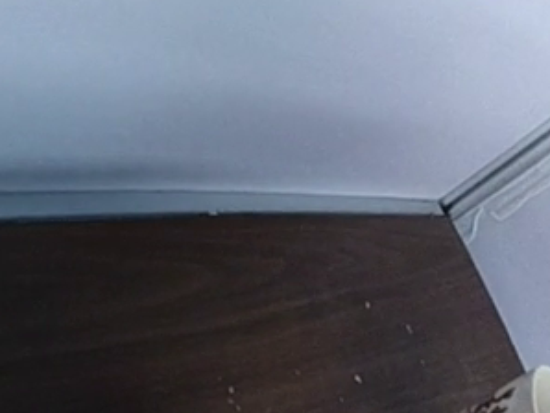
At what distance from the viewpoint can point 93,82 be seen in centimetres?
34.6

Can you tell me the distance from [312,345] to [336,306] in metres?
0.059

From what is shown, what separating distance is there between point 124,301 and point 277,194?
0.735 feet

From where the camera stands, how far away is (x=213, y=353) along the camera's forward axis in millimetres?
419

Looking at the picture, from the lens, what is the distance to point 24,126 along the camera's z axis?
349mm

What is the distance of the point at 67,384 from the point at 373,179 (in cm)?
43.0

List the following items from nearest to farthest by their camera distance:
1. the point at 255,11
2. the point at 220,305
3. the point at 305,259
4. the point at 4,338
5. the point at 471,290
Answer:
the point at 4,338 < the point at 255,11 < the point at 220,305 < the point at 305,259 < the point at 471,290

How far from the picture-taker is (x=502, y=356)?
0.698 metres

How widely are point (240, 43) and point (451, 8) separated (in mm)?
170

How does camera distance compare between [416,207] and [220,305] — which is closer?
[220,305]

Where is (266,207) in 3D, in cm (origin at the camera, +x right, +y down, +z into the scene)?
(-0.7, 0.1, 55.6)

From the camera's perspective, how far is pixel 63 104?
35.2cm

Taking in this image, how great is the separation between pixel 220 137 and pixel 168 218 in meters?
0.073

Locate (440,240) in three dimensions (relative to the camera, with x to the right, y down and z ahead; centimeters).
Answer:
(20.1, 3.7, 74.0)

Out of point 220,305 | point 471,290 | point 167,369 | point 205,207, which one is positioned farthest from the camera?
point 471,290

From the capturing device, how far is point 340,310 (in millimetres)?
538

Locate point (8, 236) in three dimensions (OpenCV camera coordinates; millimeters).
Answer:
(-167, 16, 366)

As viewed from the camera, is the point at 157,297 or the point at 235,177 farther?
the point at 235,177

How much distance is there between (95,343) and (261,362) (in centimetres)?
13.2

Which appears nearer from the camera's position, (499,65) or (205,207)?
(205,207)

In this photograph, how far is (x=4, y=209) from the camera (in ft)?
1.234

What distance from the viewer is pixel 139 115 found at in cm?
39.4

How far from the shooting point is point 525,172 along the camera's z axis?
0.787 metres
